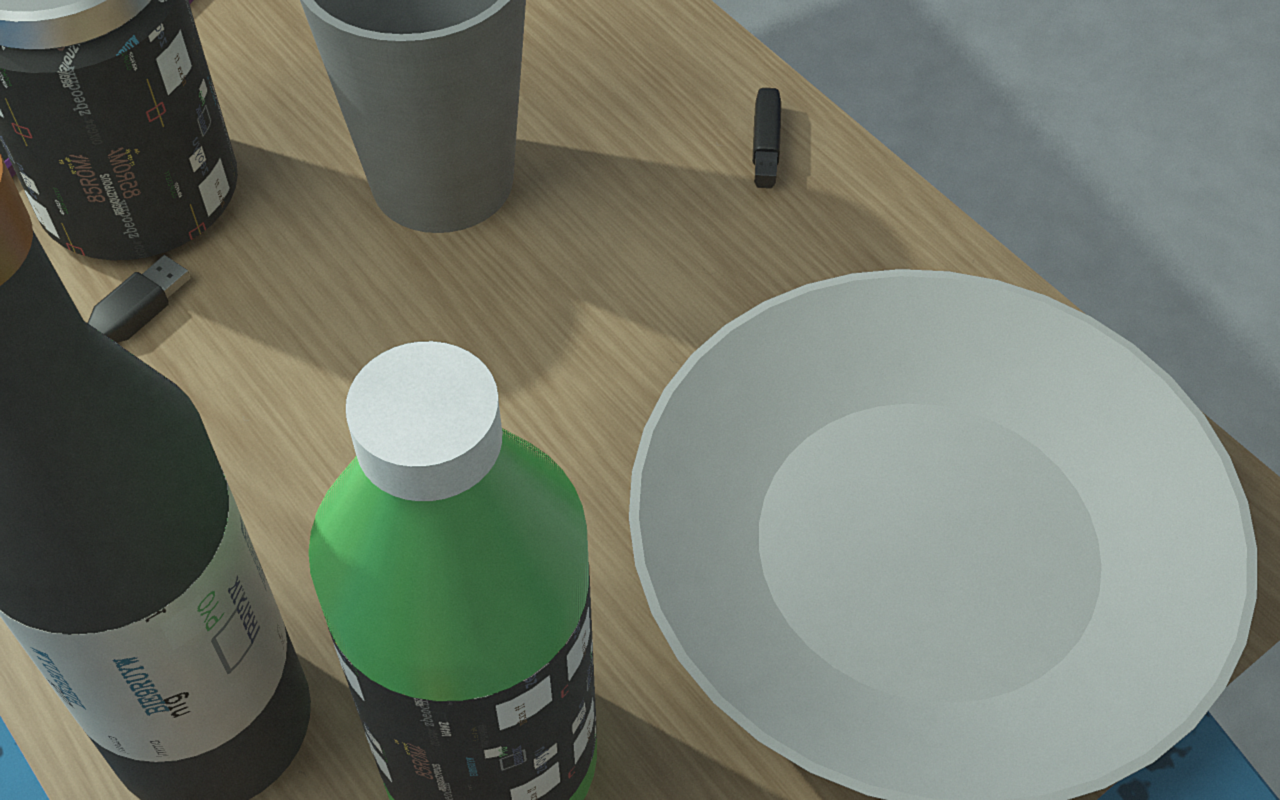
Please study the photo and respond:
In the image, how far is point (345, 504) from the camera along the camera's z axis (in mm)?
332

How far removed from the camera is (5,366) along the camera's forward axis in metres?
0.294

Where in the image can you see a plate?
[943, 539]

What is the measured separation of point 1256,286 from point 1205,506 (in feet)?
4.316

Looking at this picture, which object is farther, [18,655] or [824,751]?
[18,655]

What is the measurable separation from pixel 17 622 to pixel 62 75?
7.95 inches

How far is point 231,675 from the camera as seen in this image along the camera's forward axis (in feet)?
1.296

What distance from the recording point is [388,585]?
12.89 inches

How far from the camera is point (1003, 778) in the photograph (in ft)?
1.413

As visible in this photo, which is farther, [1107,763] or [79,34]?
[79,34]

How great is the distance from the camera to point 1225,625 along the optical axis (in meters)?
0.455

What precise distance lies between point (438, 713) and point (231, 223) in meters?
0.276

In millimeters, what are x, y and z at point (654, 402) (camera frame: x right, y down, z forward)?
(5, 1, 527)

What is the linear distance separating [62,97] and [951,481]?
307 mm

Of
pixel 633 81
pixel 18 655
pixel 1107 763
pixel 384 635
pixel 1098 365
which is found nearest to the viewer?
pixel 384 635

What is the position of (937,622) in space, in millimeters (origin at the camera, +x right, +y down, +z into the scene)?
(91, 68, 476)

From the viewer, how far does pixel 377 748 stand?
400mm

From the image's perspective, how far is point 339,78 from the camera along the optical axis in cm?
50.9

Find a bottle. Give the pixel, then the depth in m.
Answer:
(457, 589), 0.326 m
